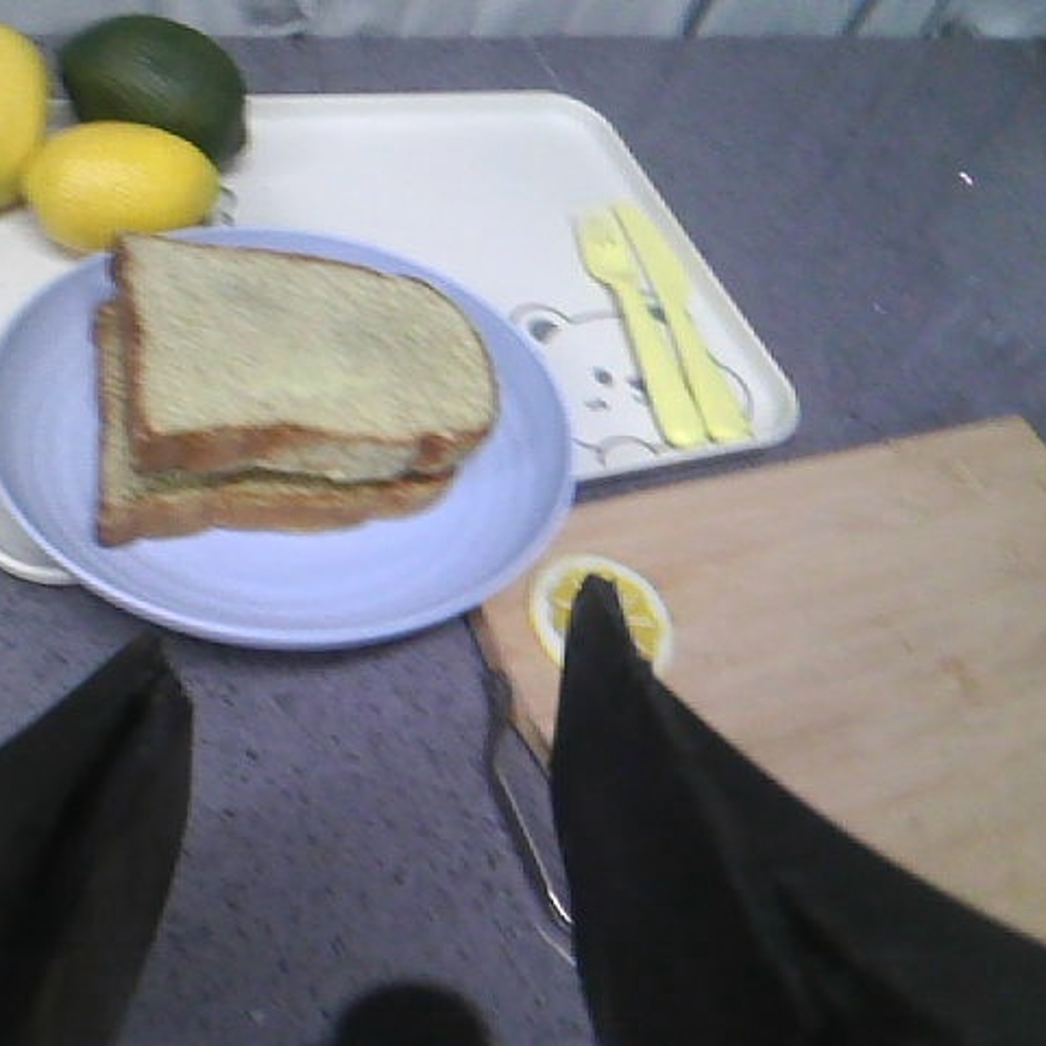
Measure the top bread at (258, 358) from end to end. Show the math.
Real size ≈ 13.9 cm
Endpoints: (126, 351), (491, 372)
Size in the image = sqrt((491 - 126)^2 + (372 - 351)^2) = 366 px
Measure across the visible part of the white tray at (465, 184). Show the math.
Real size ≈ 30.3 cm
Endpoints: (306, 96), (784, 436)
Size in the image = sqrt((784 - 306)^2 + (436 - 96)^2) = 587 px
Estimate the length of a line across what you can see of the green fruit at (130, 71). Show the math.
Real size ≈ 8.1 cm
Endpoints: (62, 50), (242, 108)
Size in the image = sqrt((242 - 62)^2 + (108 - 50)^2) = 189 px
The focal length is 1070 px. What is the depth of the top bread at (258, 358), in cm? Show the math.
Depth = focal length * real size / size in the image = 1070 * 13.9 / 366 = 40.6 cm
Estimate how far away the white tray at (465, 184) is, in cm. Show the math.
Depth = focal length * real size / size in the image = 1070 * 30.3 / 587 = 55.2 cm
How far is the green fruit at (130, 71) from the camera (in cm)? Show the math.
Depth = focal length * real size / size in the image = 1070 * 8.1 / 189 = 45.9 cm
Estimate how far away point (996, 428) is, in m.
0.53
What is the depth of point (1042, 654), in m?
0.45
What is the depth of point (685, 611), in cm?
42.3
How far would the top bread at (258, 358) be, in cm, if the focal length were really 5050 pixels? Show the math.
Depth = focal length * real size / size in the image = 5050 * 13.9 / 366 = 191.8 cm
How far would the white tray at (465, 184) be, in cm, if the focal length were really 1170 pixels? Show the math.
Depth = focal length * real size / size in the image = 1170 * 30.3 / 587 = 60.4 cm
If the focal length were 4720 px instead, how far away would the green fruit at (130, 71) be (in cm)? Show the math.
Depth = focal length * real size / size in the image = 4720 * 8.1 / 189 = 202.3 cm
